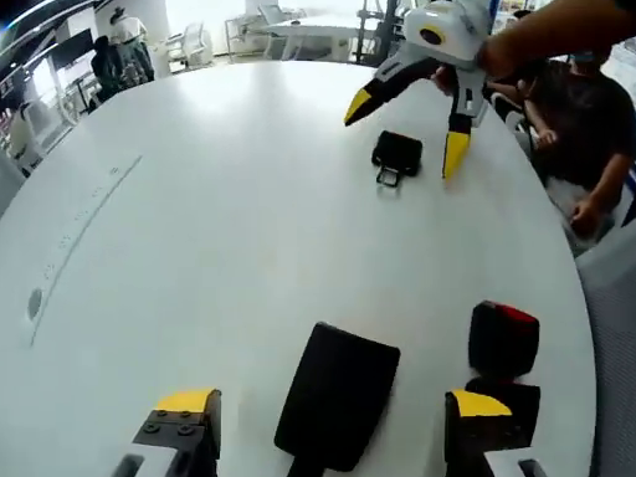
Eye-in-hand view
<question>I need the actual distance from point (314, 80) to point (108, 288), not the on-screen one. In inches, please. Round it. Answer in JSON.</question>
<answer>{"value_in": 19}</answer>
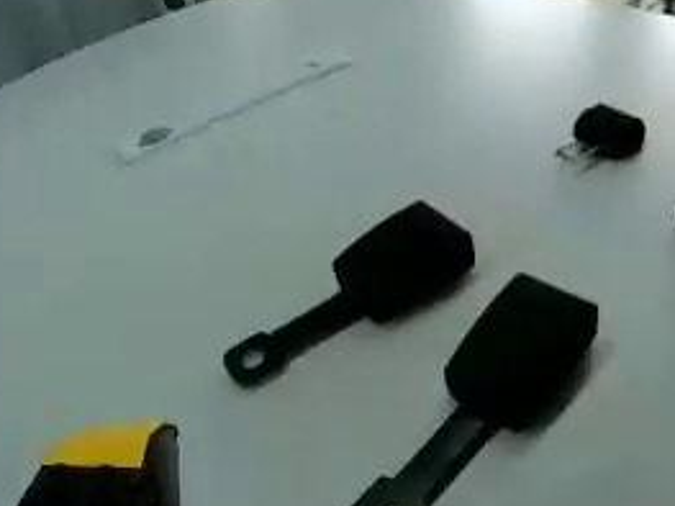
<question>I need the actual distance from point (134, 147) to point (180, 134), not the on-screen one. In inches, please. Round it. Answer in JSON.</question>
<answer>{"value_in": 2}</answer>
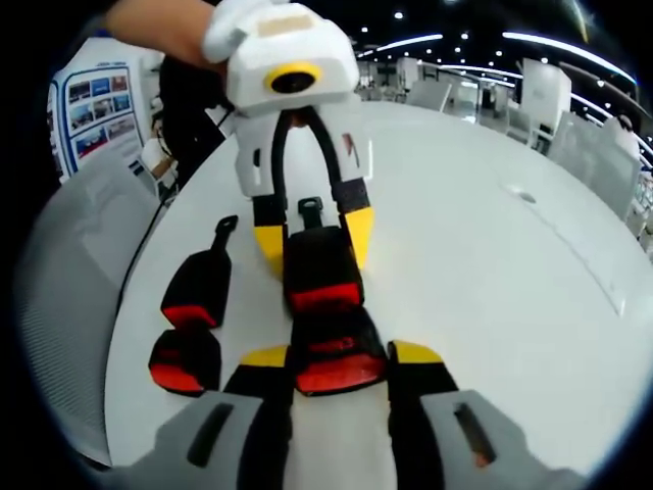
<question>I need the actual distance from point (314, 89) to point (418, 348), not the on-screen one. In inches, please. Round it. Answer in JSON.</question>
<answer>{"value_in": 6}</answer>
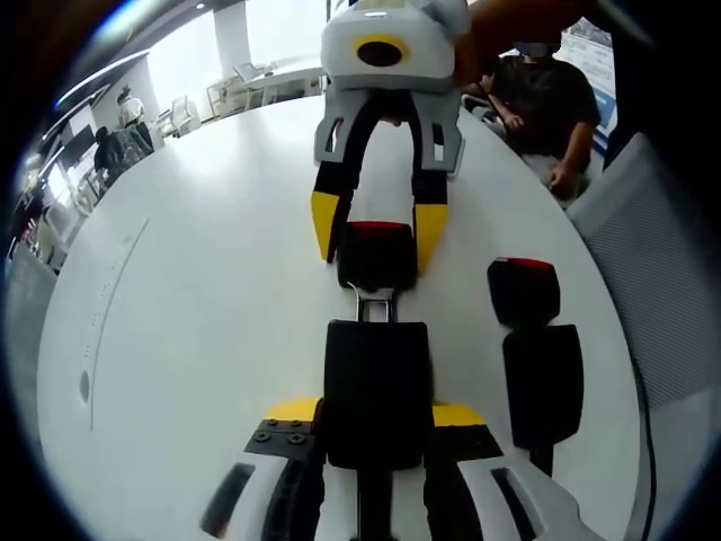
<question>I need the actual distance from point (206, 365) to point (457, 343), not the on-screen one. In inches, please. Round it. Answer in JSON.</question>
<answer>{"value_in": 7}</answer>
